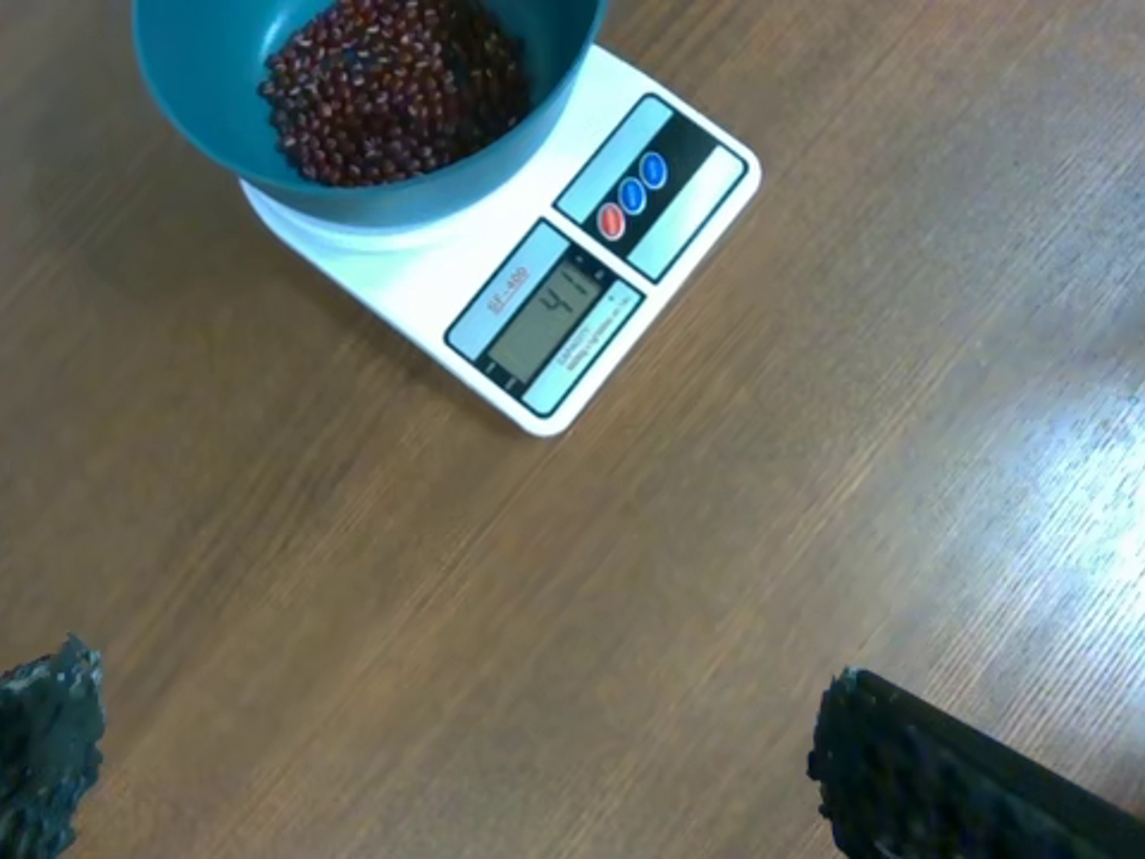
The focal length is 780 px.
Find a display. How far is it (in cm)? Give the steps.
Pixel: (568, 294)
Edge pixels: (506, 368), (585, 272)
Size in pixels = sqrt((585 - 506)^2 + (368 - 272)^2) = 124 px
Actual size ≈ 5.2 cm
Distance = focal length * actual size / size in pixels = 780 * 5.2 / 124 = 32.7 cm
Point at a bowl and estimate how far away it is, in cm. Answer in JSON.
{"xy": [208, 39], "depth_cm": 30.4}
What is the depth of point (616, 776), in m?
0.298
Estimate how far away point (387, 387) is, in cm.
34.2
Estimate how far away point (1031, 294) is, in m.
0.317
